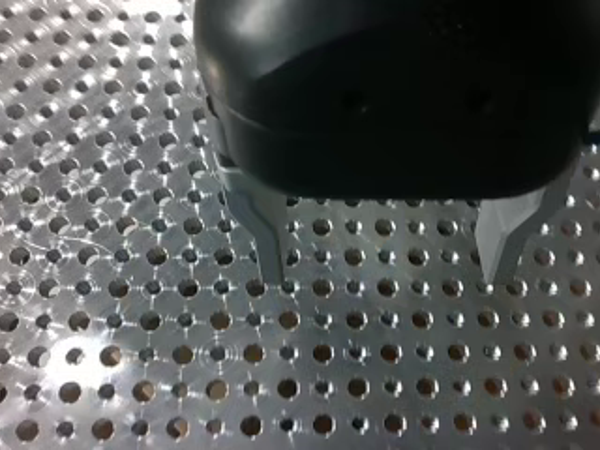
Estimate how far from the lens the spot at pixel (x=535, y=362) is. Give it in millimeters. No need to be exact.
about 230 mm
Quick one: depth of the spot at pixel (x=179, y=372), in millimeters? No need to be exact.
about 231 mm
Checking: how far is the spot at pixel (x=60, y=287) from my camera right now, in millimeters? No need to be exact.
about 246 mm
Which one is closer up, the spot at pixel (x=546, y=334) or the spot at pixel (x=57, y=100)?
the spot at pixel (x=546, y=334)
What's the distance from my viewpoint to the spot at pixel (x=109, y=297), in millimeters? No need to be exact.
about 245 mm
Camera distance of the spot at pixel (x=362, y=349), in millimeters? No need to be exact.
about 233 mm
